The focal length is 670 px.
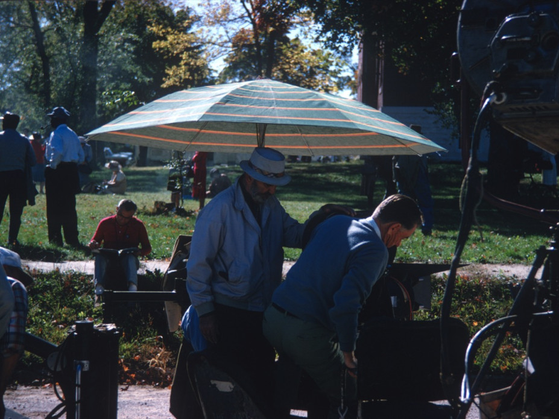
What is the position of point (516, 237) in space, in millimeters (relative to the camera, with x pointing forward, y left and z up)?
(11791, -4171, -499)

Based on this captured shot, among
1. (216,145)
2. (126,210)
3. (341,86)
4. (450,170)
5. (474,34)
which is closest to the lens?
(474,34)

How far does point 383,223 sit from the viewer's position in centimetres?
389

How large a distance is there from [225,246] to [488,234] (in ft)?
29.3

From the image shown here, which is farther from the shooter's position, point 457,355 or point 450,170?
point 450,170

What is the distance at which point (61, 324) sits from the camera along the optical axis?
7.22 meters

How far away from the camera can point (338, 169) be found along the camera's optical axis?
105ft

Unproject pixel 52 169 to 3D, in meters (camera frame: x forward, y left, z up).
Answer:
(10.34, 3.49, 0.62)

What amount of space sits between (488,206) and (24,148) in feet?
40.8

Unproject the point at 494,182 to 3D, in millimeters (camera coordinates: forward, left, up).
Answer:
(17263, -5531, 683)

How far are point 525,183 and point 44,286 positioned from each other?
17.8m

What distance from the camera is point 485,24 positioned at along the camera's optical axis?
280 centimetres

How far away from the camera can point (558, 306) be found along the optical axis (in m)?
2.98

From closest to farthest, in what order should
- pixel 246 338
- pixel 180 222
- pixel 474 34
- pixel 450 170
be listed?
pixel 474 34
pixel 246 338
pixel 180 222
pixel 450 170

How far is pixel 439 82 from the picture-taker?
61.8 ft

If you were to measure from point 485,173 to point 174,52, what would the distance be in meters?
16.7

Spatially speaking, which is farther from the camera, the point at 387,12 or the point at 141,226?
the point at 387,12

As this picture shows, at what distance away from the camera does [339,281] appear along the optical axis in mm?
3677

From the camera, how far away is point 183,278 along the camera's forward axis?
530cm

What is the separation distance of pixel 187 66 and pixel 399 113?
441 inches

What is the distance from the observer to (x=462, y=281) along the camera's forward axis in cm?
814

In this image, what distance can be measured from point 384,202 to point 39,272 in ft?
18.5

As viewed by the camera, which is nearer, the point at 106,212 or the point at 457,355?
the point at 457,355
